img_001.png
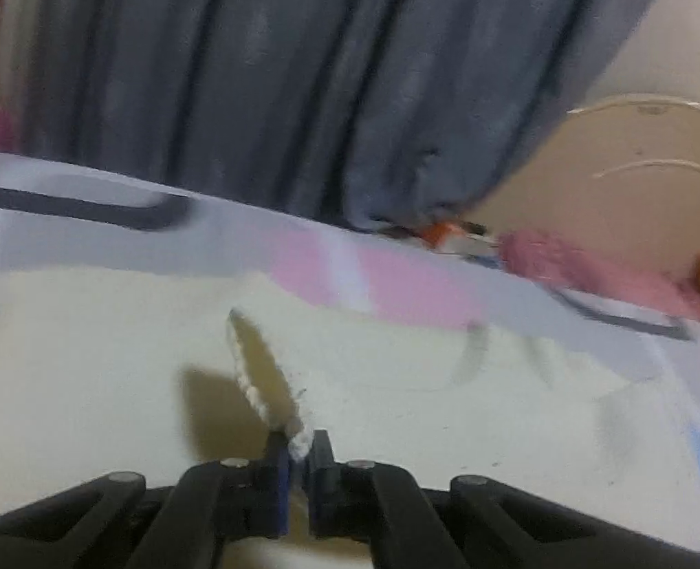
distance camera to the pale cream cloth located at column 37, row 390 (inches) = 6.7
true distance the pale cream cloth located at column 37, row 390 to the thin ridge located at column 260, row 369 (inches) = 3.7
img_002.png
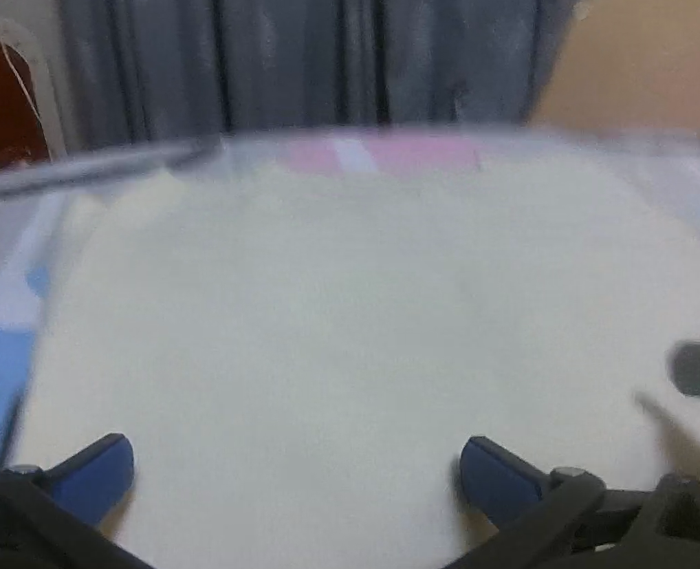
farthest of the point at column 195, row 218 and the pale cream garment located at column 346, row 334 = point at column 195, row 218
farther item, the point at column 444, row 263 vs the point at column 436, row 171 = point at column 436, row 171
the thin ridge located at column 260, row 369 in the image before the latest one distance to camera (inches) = 6.3
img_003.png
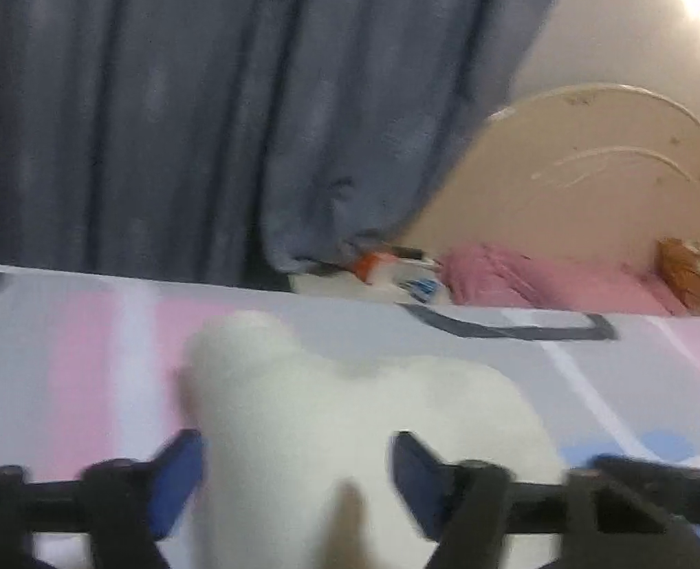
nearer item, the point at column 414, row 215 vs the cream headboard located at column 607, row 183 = point at column 414, row 215
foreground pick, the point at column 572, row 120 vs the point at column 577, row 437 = point at column 577, row 437
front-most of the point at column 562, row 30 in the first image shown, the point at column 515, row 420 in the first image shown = point at column 515, row 420 in the first image shown
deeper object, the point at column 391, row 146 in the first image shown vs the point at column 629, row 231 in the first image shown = point at column 629, row 231 in the first image shown
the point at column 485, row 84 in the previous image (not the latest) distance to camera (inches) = 45.7
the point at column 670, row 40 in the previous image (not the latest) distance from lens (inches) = 48.0
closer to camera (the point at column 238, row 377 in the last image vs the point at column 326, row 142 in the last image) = point at column 238, row 377 in the last image
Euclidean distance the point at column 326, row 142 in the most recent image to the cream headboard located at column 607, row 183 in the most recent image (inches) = 37.3
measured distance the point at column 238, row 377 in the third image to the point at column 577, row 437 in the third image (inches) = 9.3
